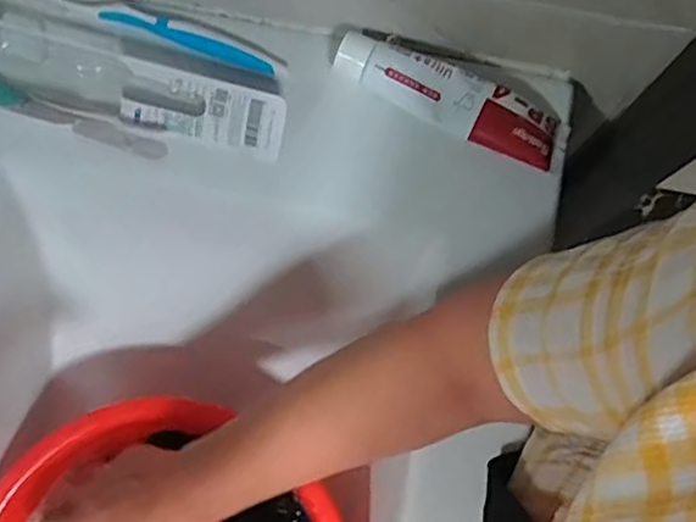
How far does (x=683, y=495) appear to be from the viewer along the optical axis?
18.5 centimetres

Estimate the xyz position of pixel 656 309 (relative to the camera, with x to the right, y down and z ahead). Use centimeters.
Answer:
(10.2, 1.6, 23.3)

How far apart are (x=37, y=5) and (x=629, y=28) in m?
0.391

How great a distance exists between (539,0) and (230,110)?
0.201m

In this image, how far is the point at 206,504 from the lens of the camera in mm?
420

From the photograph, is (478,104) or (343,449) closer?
(343,449)

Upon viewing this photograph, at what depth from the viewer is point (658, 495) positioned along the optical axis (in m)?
0.193

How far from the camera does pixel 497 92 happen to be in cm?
45.7

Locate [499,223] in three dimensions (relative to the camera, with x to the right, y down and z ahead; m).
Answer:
(0.099, -0.024, 0.461)

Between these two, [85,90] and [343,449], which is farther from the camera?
[85,90]

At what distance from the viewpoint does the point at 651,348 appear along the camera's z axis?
9.07 inches

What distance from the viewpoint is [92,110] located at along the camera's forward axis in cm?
46.5

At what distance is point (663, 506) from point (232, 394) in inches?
18.97

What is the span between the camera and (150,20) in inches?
18.56

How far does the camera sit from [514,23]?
0.447 meters

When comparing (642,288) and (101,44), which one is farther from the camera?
(101,44)

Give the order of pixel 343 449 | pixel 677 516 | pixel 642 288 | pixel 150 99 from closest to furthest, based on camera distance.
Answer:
1. pixel 677 516
2. pixel 642 288
3. pixel 343 449
4. pixel 150 99

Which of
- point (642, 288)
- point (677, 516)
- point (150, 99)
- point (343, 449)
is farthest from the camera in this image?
point (150, 99)

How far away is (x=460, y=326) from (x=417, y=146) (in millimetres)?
156

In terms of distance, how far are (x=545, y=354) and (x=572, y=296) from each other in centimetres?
2.5

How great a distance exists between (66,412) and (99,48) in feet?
1.069

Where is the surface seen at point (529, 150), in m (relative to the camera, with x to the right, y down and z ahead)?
(0.118, -0.072, 0.457)

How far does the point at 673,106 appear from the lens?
479mm
